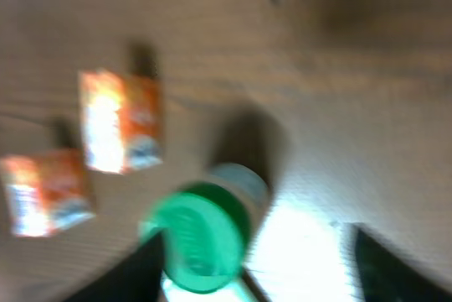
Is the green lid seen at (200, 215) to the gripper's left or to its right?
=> left
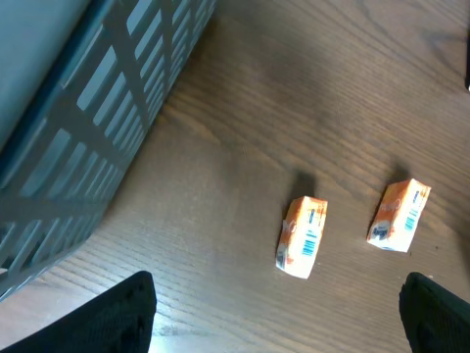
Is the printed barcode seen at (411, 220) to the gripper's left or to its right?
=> right
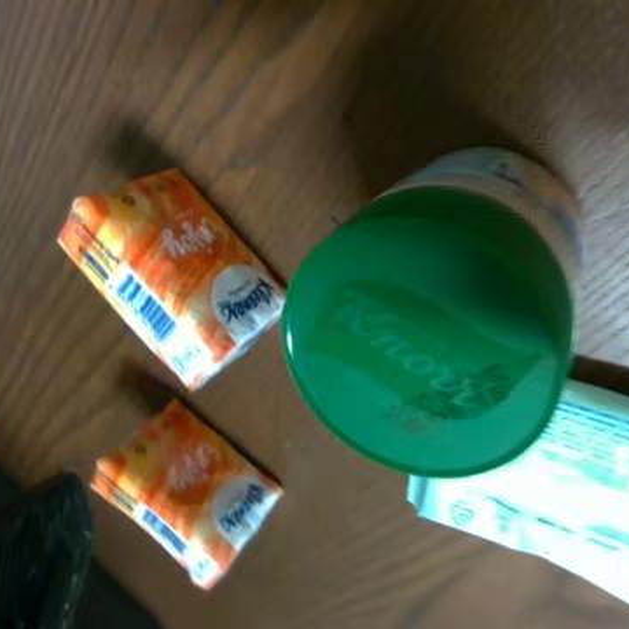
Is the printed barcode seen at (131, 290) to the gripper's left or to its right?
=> left
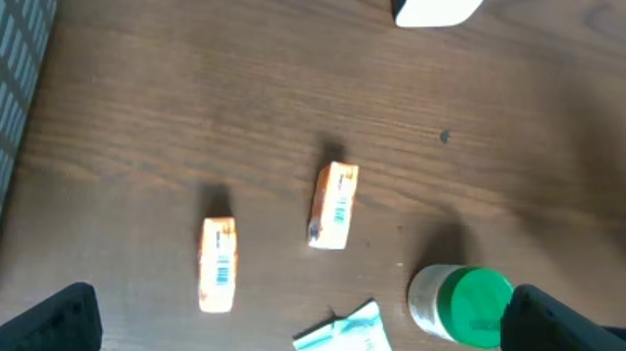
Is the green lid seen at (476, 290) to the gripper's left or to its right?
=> right
